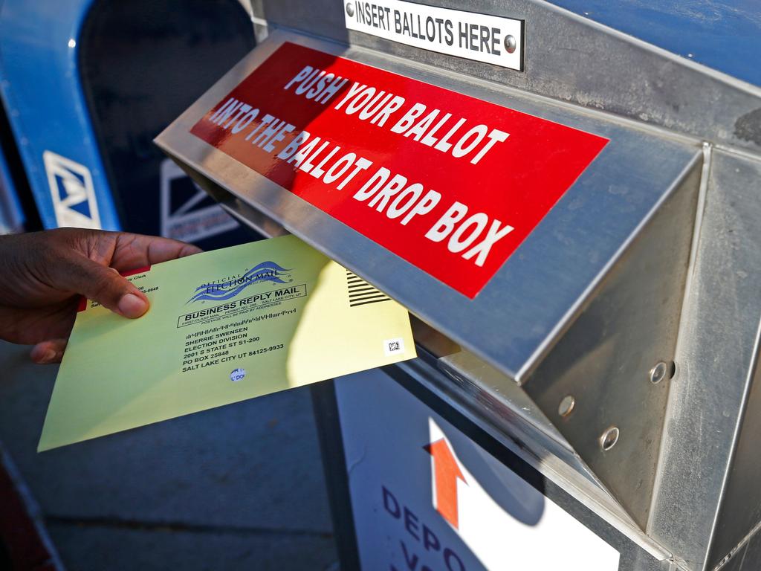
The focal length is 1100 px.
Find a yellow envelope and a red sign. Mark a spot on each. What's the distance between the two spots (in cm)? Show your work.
Yellow envelope: pixel (220, 340), depth ≈ 77.3 cm
Red sign: pixel (401, 158), depth ≈ 71.7 cm
Gap in the image plane ≈ 17.5 cm
Depth gap = 77.3 − 71.7 = 5.6 cm
Total distance = √(gap in the image plane² + depth gap²) = √(17.5² + 5.6²) = 18.4 cm
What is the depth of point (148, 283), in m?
0.86
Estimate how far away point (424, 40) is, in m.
0.75
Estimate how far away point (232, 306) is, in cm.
79.8
